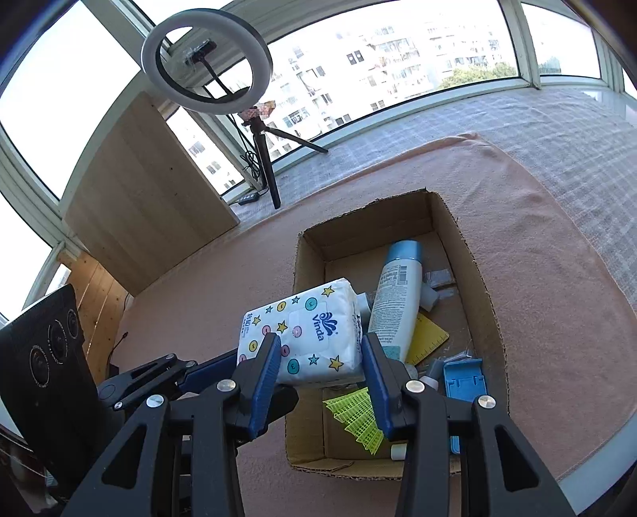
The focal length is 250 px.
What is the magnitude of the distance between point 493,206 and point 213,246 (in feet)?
1.856

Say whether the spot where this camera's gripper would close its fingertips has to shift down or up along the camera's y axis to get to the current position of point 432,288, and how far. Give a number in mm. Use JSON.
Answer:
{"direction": "up", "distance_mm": 24}

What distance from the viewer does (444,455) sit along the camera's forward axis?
1.75 inches

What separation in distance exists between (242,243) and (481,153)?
1.575 feet

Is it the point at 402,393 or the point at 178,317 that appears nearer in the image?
the point at 402,393

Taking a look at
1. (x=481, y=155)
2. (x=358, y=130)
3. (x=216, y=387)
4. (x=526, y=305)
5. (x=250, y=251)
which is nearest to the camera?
(x=216, y=387)

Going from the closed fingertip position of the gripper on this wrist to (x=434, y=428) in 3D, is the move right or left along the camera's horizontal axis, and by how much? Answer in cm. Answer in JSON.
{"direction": "right", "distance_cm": 3.2}

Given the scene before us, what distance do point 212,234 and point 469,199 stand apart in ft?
1.789

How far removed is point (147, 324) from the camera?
53.3 cm

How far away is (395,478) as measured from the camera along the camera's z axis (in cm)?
11.3

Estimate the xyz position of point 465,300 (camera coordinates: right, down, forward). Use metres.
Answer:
(0.140, 0.024, 0.205)

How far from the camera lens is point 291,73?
42.9 cm

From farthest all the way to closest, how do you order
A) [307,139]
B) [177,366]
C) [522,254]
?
[307,139], [522,254], [177,366]

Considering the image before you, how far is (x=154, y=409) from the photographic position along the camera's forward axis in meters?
0.058

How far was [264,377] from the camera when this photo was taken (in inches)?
3.33

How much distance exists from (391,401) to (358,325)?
0.055 metres

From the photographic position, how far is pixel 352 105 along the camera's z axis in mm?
501

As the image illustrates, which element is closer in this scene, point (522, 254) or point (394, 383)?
point (394, 383)

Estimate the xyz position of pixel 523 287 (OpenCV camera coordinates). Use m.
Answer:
(0.210, 0.013, 0.189)

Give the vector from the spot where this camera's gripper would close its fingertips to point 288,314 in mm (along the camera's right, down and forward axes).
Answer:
(-18, -15, 2)

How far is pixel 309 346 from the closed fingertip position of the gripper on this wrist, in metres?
0.015

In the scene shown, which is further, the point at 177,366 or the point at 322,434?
the point at 322,434

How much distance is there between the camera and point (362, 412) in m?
0.163

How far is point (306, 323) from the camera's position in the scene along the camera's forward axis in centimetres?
12.2

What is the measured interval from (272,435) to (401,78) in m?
0.751

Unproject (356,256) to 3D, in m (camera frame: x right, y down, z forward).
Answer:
(0.047, -0.024, 0.312)

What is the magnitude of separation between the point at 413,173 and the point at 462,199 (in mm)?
104
